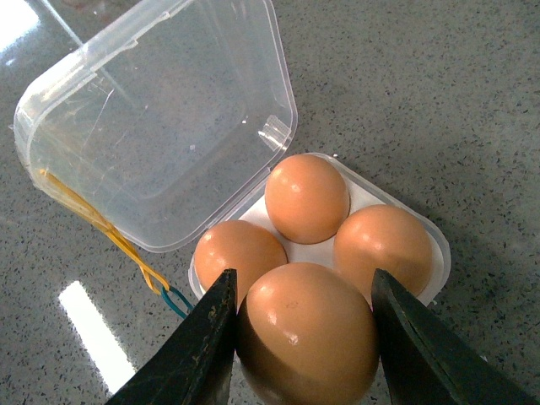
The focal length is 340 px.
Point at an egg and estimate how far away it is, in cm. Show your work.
Position in the image: (308, 349)
Edge pixels: (238, 333), (376, 333)
Span in pixels = 376 − 238 = 138 px
True span ≈ 3.6 cm
Depth = focal length × true span / span in pixels = 340 × 3.6 / 138 = 8.9 cm
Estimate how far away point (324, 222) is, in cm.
15.8
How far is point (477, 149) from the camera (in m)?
0.20
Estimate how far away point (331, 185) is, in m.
0.16
